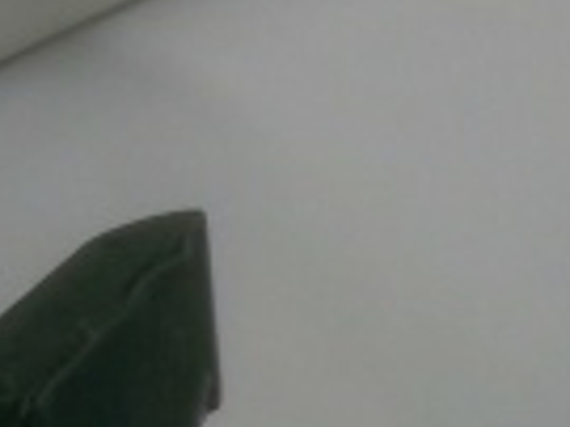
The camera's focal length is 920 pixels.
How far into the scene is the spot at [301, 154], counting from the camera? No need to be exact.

~29 centimetres.

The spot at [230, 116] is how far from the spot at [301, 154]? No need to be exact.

~4 centimetres.

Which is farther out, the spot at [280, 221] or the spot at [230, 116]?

The spot at [230, 116].

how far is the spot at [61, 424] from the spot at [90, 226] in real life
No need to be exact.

~22 centimetres.

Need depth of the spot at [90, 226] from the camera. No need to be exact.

~29 centimetres.

